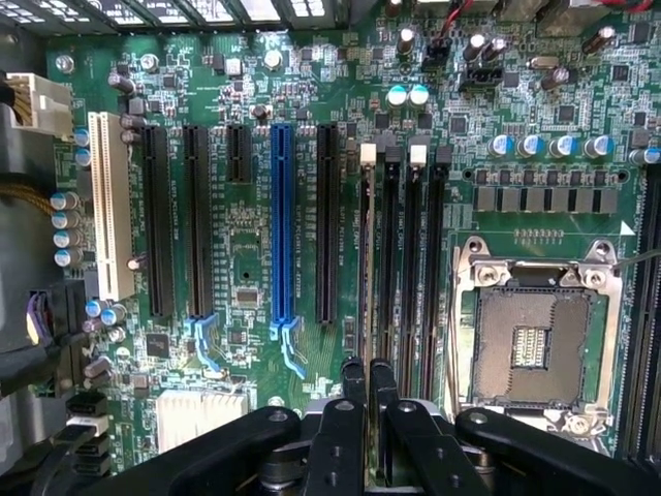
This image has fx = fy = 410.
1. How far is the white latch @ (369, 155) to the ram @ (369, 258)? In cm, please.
5 cm
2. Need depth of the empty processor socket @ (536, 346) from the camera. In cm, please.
19 cm
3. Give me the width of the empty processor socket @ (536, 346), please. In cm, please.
5 cm
